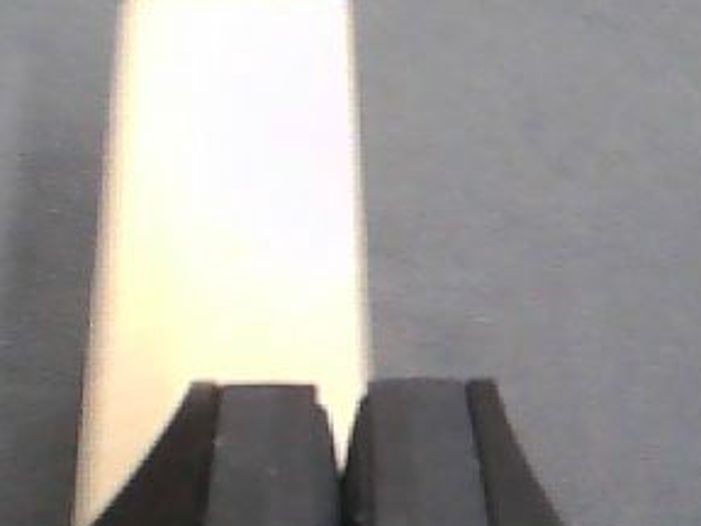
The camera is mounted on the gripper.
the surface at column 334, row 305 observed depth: 10 inches
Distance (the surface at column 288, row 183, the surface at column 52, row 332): 7 inches
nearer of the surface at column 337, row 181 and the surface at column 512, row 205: The surface at column 337, row 181
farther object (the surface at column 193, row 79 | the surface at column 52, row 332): The surface at column 52, row 332
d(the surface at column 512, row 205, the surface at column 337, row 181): 8 inches
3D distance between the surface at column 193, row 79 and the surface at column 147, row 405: 3 inches
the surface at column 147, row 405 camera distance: 10 inches
